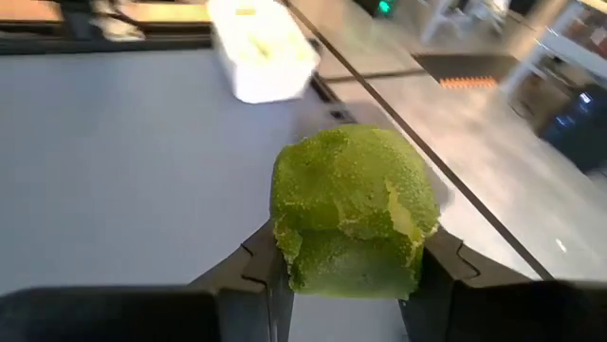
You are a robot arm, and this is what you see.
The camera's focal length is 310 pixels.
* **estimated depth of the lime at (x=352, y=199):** 0.074 m
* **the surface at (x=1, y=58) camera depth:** 0.484 m
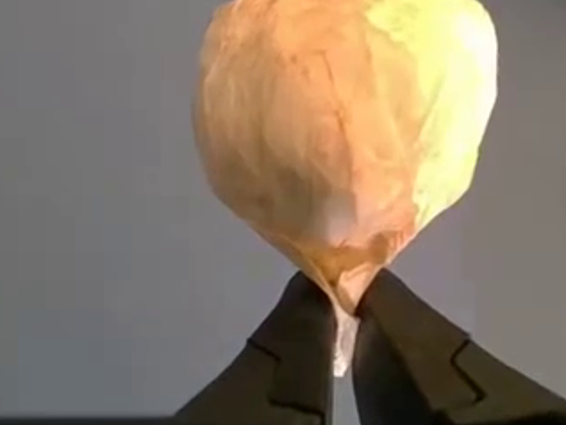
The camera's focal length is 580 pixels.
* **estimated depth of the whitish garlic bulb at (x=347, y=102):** 0.082 m
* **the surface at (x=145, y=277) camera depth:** 0.242 m
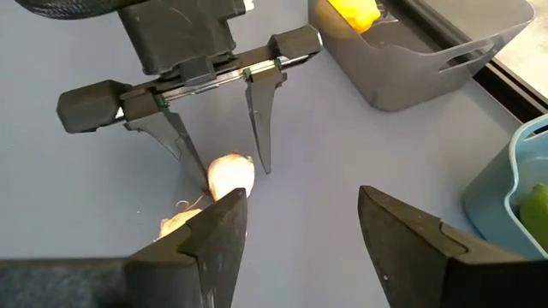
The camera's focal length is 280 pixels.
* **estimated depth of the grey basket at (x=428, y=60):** 0.221 m
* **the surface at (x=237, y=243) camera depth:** 0.088 m
